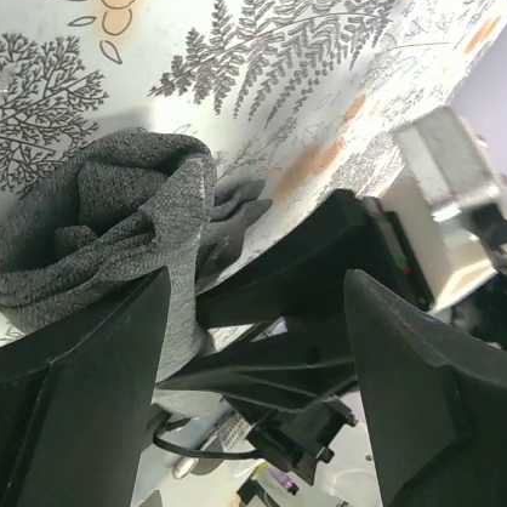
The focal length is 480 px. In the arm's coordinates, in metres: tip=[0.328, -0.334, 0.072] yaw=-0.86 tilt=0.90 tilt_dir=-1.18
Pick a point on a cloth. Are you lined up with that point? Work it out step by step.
Cloth: at (129, 209)
Going straight down, the gripper lands at: (140, 186)
Error right in the image ≈ -0.013 m
Error up in the image ≈ 0.023 m (as if seen from straight overhead; perspective puts the point's pixel below the landing spot)
Image right, in the arm's axes = (cos(yaw), sin(yaw)) = (cos(-0.86), sin(-0.86)) = (0.652, -0.758)
Image up, in the arm's axes = (-sin(yaw), cos(yaw)) = (0.758, 0.652)
Move = error right × image right + error up × image up = -0.013 × (0.652, -0.758) + 0.023 × (0.758, 0.652) = (0.009, 0.025) m
Goal = tip + move = (0.328, -0.334) + (0.009, 0.025) = (0.337, -0.309) m
Distance to move = √(0.009² + 0.025²) = 0.027 m
Lined up (within 0.02 m)? 0.027 ≥ 0.02, so no
